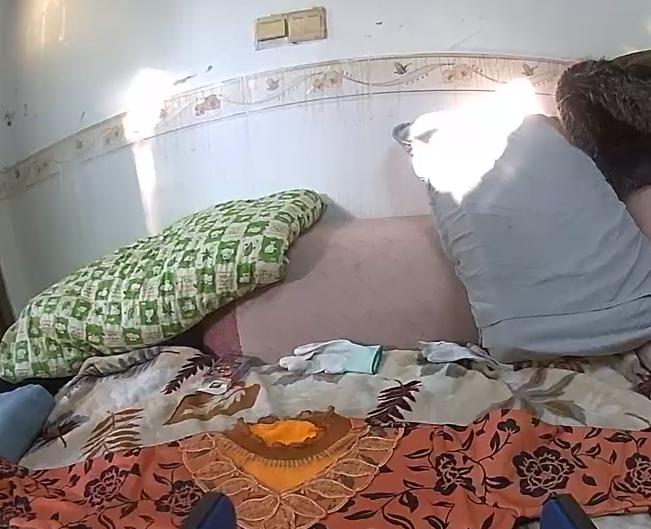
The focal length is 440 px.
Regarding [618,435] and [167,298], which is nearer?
[618,435]

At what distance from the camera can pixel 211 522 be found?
0.309 feet

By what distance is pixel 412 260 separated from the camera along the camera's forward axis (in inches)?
30.50

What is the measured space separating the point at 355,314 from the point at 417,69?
2.001ft

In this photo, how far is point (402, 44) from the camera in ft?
3.076

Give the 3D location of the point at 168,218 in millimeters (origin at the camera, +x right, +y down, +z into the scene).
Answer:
(-422, -141, 1124)

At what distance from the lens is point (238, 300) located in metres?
0.797

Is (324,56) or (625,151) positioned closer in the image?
(625,151)

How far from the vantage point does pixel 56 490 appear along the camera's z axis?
17.86 inches

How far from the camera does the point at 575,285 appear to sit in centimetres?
58.5

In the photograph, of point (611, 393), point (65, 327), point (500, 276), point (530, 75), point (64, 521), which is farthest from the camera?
point (530, 75)

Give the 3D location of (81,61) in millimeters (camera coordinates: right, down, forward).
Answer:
(-733, -653, 1051)

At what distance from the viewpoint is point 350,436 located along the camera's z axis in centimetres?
51.5

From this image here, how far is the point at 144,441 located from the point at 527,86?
1068 millimetres

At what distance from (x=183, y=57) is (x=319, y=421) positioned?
976 mm

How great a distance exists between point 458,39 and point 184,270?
0.795 metres

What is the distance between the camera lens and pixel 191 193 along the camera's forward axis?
1096mm

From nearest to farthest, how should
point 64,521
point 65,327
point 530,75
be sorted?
point 64,521 < point 65,327 < point 530,75

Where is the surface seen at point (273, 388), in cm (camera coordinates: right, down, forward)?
(-8.7, 19.7, 67.9)

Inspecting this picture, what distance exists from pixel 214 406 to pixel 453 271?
46.4 centimetres

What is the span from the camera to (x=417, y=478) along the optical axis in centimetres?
42.9

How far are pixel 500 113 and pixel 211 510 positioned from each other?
0.982m

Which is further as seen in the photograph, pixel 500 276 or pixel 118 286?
pixel 118 286
